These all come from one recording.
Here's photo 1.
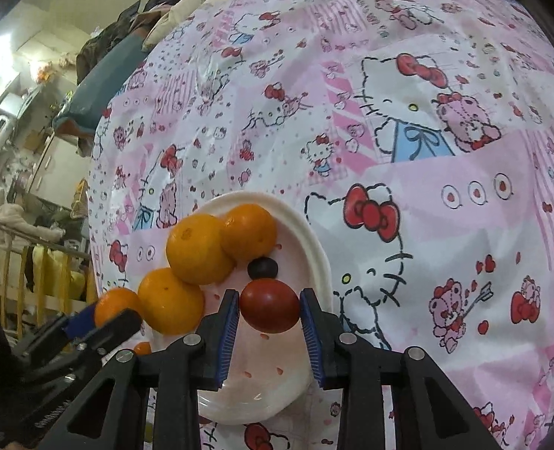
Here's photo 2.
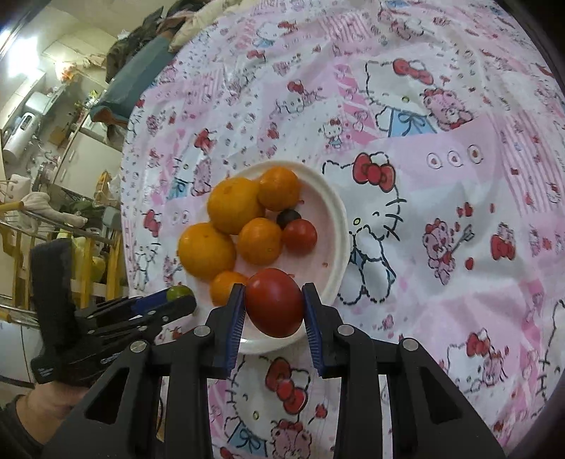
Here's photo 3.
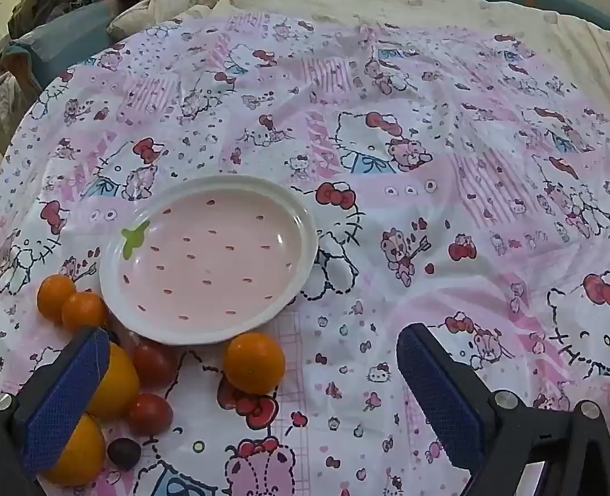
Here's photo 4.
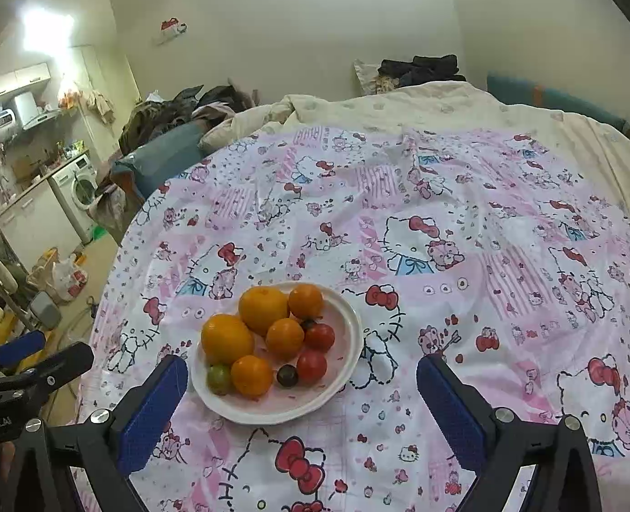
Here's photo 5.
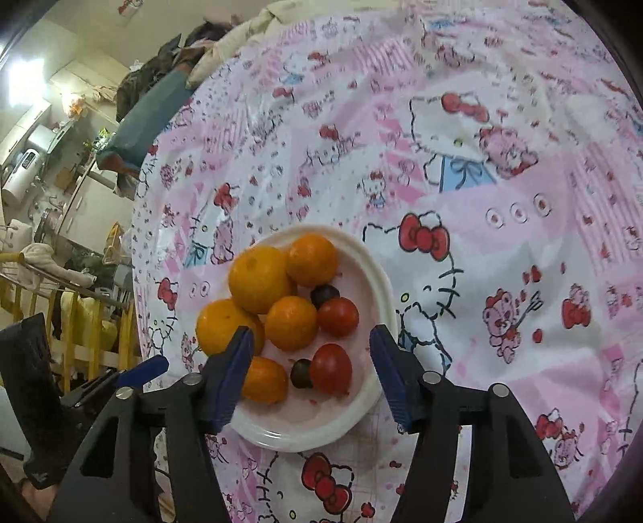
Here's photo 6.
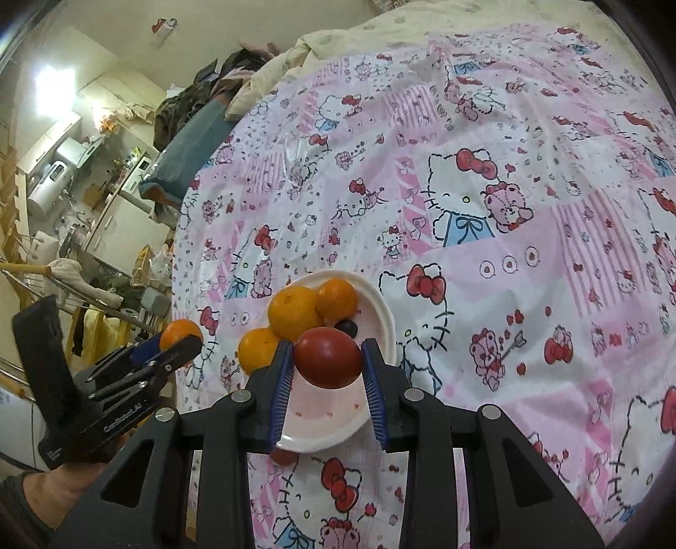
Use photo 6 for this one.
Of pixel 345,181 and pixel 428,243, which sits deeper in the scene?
pixel 345,181
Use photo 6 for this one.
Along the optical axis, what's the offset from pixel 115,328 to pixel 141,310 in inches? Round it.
16
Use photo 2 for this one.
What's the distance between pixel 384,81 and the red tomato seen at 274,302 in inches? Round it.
10
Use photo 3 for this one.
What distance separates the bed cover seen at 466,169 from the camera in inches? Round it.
14
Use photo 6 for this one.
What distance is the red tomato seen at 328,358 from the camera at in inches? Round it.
4
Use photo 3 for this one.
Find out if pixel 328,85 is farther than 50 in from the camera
no
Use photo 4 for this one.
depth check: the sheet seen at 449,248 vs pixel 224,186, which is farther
pixel 224,186
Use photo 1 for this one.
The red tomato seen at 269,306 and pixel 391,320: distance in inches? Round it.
3
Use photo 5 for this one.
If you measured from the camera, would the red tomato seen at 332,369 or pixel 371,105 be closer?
red tomato seen at 332,369
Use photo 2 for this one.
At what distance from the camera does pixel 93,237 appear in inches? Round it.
44
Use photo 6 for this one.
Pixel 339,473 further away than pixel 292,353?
yes
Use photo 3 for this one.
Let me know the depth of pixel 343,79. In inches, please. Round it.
20
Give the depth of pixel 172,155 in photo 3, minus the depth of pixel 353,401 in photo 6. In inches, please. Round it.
7
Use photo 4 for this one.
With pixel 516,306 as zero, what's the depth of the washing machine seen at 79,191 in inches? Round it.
66
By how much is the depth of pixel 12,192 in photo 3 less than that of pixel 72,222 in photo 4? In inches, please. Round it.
59
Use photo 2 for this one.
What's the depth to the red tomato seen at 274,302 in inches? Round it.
4
